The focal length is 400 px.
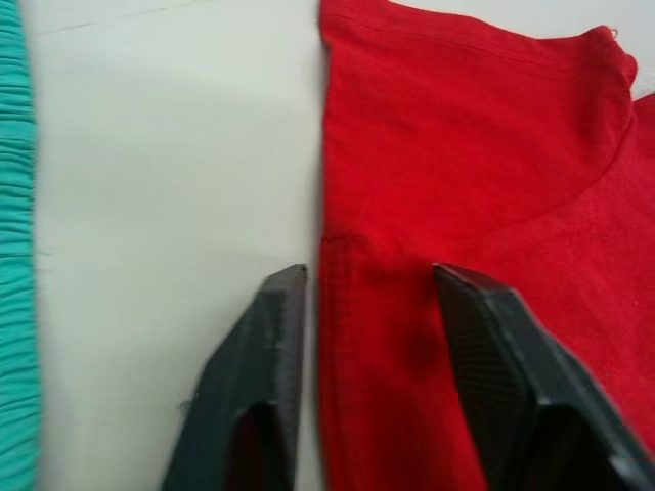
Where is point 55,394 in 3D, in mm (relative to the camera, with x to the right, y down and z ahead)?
(-54, 30, 80)

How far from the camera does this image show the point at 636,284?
0.119 meters

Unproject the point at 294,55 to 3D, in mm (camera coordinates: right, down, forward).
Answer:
(-11, -64, 137)

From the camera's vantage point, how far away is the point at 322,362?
88 millimetres

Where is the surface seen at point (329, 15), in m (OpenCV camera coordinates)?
(0.001, -0.081, 0.142)

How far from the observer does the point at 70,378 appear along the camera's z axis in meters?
0.082

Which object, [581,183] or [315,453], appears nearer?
[315,453]

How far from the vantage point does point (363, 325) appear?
0.092 metres

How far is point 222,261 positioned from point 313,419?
0.044m

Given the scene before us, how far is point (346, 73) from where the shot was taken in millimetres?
127

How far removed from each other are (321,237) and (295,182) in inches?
0.86

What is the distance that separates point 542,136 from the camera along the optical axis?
0.451ft

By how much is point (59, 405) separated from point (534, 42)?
0.184 meters

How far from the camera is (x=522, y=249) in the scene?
114mm

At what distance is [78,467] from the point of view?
3.01 inches

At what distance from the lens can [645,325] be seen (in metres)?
0.114

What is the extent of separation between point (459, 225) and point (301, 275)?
55 mm

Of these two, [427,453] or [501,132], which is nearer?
[427,453]

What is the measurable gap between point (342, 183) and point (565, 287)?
0.227 feet

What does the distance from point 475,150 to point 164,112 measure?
96mm

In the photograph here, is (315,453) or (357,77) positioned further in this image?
(357,77)
